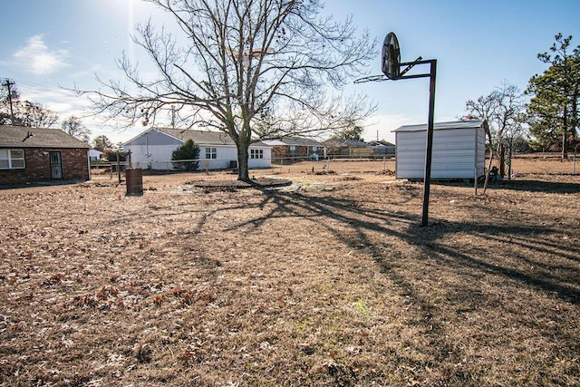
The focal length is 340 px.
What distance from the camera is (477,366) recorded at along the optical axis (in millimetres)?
2570

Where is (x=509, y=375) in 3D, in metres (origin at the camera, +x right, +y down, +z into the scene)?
(1.61, 1.33, 2.46)

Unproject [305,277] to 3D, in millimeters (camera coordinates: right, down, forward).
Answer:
(208, 1108, 4418)

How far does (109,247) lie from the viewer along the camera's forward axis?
19.6 ft

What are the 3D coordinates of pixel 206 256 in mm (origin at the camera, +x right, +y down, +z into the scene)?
(-1342, 1016, 5383)

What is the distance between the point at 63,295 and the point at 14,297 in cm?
53

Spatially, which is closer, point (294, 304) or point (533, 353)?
point (533, 353)

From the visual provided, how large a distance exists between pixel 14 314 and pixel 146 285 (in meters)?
1.29

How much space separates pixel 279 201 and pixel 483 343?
8.89 metres

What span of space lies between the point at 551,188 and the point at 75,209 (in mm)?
16409

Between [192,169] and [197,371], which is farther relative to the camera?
[192,169]

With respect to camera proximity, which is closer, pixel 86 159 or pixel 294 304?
pixel 294 304

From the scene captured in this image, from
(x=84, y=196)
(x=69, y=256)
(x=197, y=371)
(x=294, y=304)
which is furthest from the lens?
(x=84, y=196)

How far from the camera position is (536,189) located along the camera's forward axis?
40.6 ft

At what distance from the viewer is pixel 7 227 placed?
7.72 meters

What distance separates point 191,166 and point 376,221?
25.0 meters

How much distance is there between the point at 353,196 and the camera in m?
12.1

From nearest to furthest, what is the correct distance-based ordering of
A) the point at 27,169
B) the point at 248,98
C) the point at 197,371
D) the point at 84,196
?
1. the point at 197,371
2. the point at 84,196
3. the point at 248,98
4. the point at 27,169

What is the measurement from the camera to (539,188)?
1262cm

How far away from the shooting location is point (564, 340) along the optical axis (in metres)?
2.88

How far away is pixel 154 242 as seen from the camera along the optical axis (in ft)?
20.6

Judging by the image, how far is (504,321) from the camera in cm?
322

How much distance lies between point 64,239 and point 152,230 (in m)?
1.59
